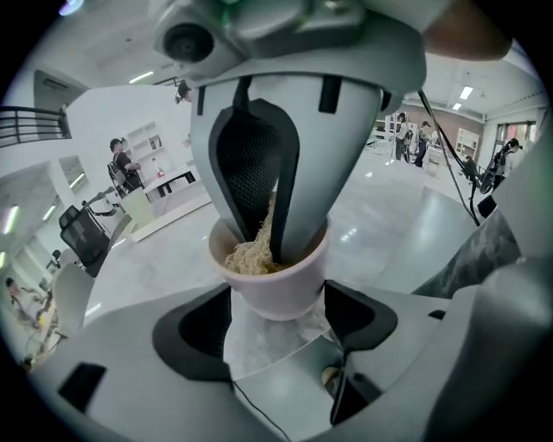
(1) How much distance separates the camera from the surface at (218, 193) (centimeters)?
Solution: 9.6 centimeters
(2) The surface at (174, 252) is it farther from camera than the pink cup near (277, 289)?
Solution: yes
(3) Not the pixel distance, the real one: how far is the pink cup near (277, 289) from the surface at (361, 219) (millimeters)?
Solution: 193 millimeters
